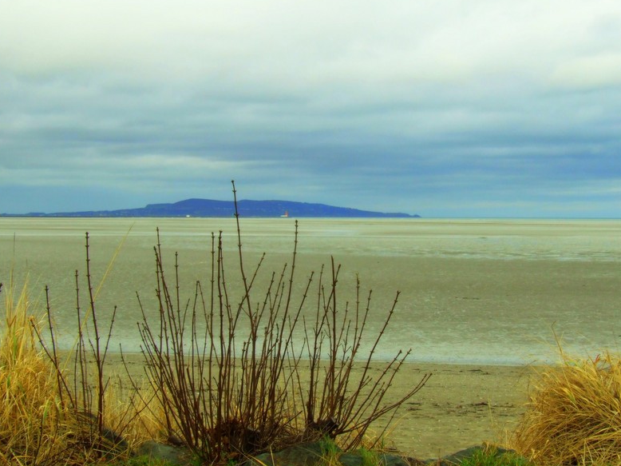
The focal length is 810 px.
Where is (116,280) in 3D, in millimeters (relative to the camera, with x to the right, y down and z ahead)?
(-5299, 1314, 22267)

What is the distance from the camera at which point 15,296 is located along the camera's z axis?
19387 millimetres

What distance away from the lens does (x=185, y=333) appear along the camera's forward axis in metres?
13.7

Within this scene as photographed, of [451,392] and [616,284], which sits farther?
[616,284]

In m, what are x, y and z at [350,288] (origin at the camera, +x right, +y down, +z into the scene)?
(0.99, 1.38, 19.95)

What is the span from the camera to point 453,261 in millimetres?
29743

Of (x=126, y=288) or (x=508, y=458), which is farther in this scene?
(x=126, y=288)

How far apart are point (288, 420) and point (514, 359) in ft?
21.9

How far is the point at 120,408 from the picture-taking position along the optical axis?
6646 millimetres

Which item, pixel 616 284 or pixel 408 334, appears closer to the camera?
pixel 408 334

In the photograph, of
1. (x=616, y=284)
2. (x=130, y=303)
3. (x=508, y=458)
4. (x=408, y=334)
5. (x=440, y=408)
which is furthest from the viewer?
(x=616, y=284)

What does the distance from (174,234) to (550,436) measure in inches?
2037

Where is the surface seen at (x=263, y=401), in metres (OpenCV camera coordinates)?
(-0.34, 1.22, 5.85)

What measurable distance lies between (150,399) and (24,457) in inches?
45.7

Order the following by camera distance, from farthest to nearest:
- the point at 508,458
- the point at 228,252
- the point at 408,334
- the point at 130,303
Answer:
the point at 228,252, the point at 130,303, the point at 408,334, the point at 508,458

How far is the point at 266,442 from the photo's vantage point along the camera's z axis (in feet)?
19.1

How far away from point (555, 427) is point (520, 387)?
3.79m

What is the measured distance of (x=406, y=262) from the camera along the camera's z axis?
96.1 feet

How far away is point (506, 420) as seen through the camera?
798cm

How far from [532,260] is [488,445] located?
1029 inches

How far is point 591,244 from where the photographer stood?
145ft

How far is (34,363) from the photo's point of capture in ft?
20.5

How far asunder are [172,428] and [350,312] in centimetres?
975
